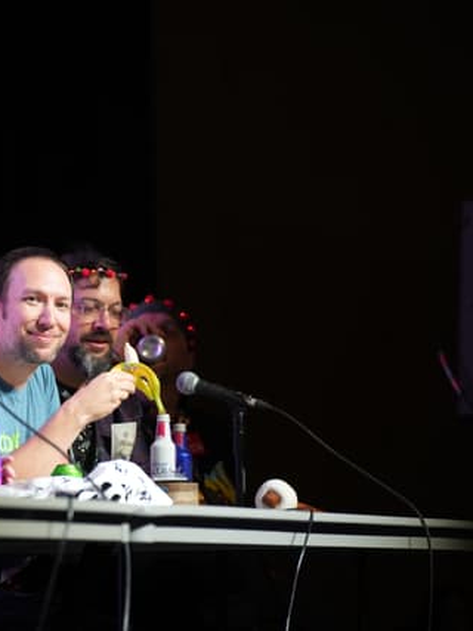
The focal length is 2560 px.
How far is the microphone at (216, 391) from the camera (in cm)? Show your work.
Edge pixels: (175, 385), (264, 402)
Real span across the line of sight: about 22.6 cm
Span in the image = sqrt((264 - 175)^2 + (402 - 385)^2) = 91 px
Depth = focal length * real span / span in the image = 2560 * 22.6 / 91 = 635.8 cm
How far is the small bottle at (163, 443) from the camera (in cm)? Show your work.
Edge pixels: (161, 414), (163, 480)
Real span across the line of sight: about 17.2 cm
Span in the image = sqrt((163 - 161)^2 + (480 - 414)^2) = 66 px
Depth = focal length * real span / span in the image = 2560 * 17.2 / 66 = 667.2 cm
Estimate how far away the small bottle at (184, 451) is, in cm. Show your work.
Edge pixels: (180, 421), (187, 480)
Real span across the line of sight: about 17.2 cm
Span in the image = sqrt((187 - 180)^2 + (480 - 421)^2) = 59 px
Depth = focal length * real span / span in the image = 2560 * 17.2 / 59 = 746.3 cm
